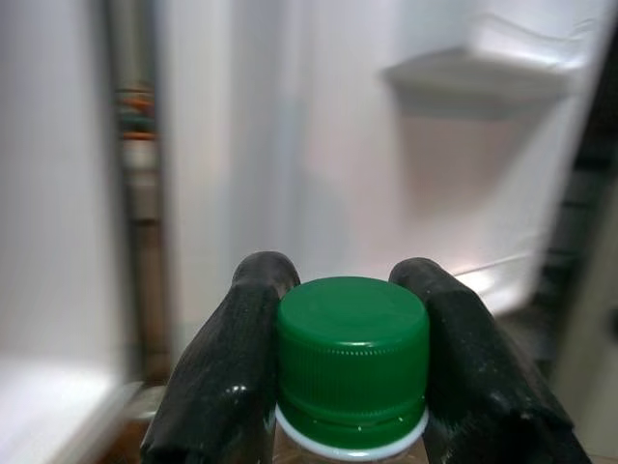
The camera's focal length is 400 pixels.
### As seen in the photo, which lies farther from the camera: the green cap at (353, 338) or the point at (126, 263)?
It would be the point at (126, 263).

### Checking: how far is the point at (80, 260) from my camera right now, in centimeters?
The camera is 26.7 centimeters from the point at (80, 260).

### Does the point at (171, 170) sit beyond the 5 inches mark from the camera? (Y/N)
Y

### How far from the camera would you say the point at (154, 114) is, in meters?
Estimated at 0.222 meters.

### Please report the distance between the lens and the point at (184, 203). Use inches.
Approximately 9.4 inches.

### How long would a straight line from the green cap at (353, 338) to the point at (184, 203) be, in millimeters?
Looks like 199 millimeters.

